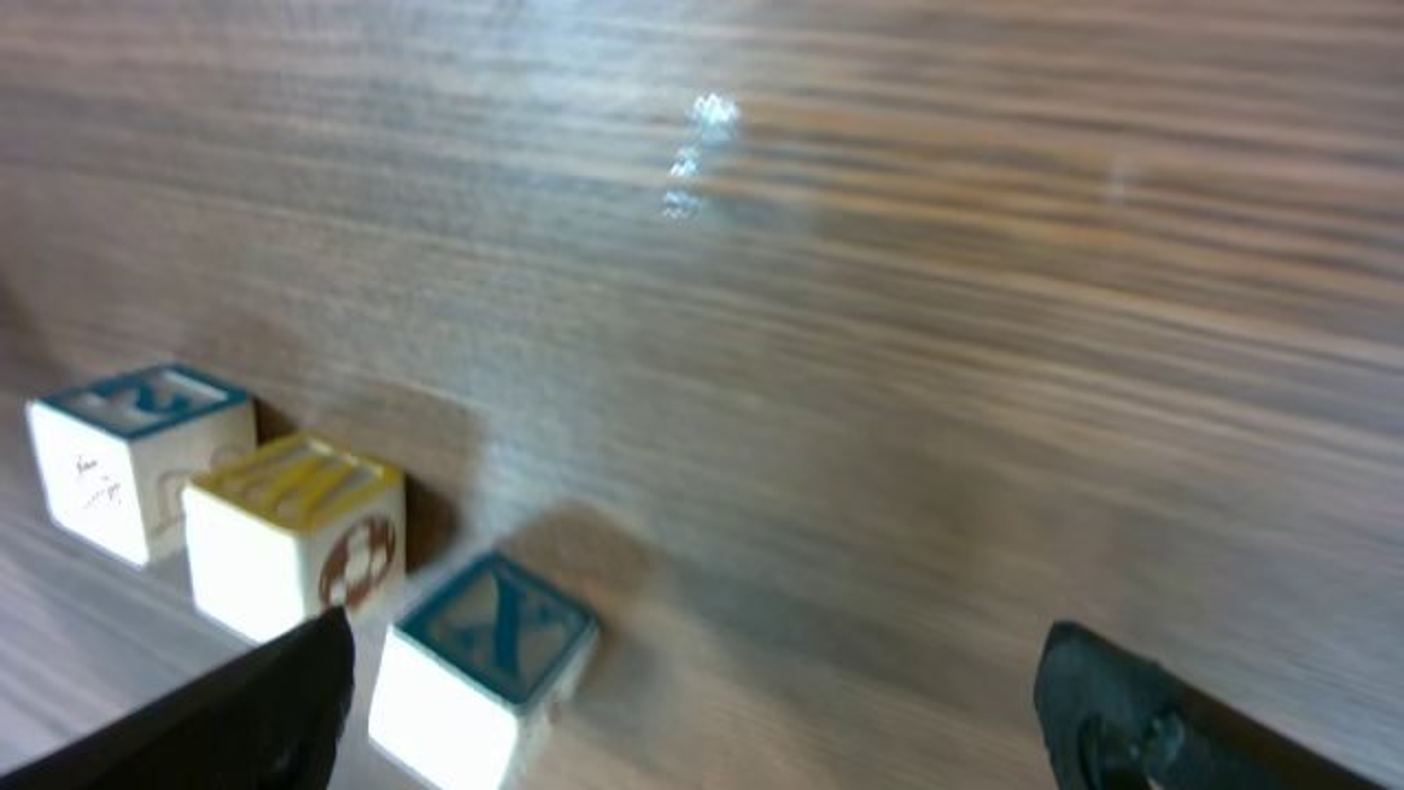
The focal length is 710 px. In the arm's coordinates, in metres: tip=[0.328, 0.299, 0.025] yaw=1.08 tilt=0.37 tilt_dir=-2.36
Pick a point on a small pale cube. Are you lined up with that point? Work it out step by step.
Small pale cube: at (295, 523)
Going straight down, the gripper lands at: (762, 535)
Offset right in the image: about -0.083 m
Offset up in the image: about -0.001 m
Image right, in the arm's axes = (cos(yaw), sin(yaw)) = (cos(1.08), sin(1.08)) = (0.471, 0.882)
Image up, in the arm's axes = (-sin(yaw), cos(yaw)) = (-0.882, 0.471)
Move = offset right * image right + offset up * image up = -0.083 * (0.471, 0.882) + (-0.001) * (-0.882, 0.471) = (-0.038, -0.074) m
New position = tip + move = (0.328, 0.299) + (-0.038, -0.074) = (0.290, 0.225) m
Length of the move = sqrt((-0.038)^2 + (-0.074)^2) = 0.083 m
Lined up (within 0.02 m)? 0.083 >= 0.02, so no
